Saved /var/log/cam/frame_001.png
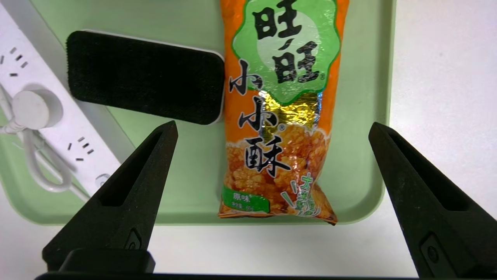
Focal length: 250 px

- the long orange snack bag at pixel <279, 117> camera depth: 0.168 metres
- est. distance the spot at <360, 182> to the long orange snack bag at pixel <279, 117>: 0.113 metres
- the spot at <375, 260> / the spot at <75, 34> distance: 0.331 metres
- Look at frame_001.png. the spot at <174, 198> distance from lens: 0.256 metres
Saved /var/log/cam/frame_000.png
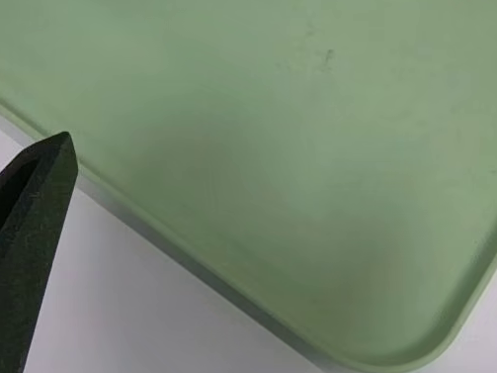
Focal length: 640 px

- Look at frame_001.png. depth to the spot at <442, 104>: 0.201 metres
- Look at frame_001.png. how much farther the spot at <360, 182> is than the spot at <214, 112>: 0.034 metres
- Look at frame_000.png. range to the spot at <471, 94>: 0.287 metres
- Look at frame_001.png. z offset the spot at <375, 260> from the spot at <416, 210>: 0.168 metres
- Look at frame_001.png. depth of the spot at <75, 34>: 0.187 metres
